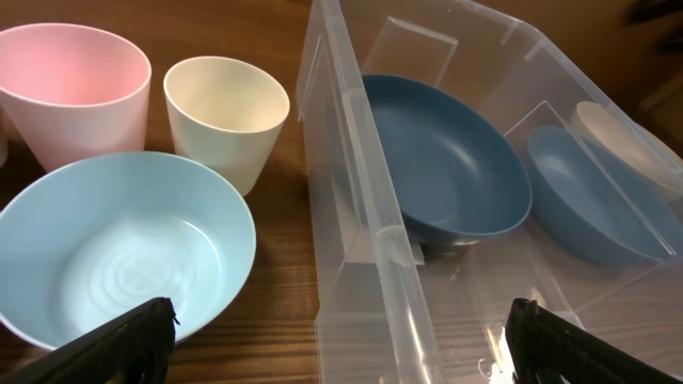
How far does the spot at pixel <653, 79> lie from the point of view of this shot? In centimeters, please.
Around 89.5 centimeters
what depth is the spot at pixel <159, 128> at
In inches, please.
Around 11.2 inches
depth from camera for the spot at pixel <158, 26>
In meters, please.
Around 0.379 meters
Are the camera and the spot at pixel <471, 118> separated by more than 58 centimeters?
No
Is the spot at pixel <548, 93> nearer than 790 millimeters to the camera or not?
Yes
